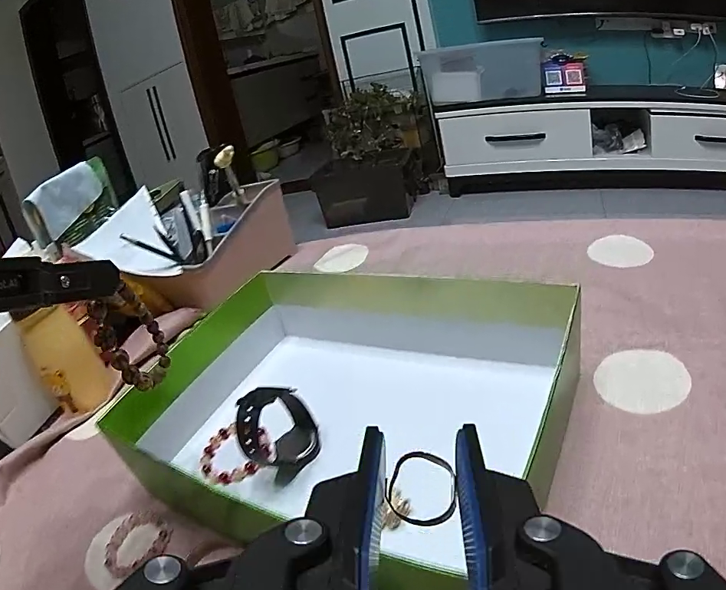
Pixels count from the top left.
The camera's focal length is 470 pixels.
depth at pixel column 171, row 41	2.3 meters
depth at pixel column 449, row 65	1.7 meters
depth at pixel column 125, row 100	2.7 meters
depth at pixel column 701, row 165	1.4 meters
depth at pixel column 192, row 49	2.3 meters
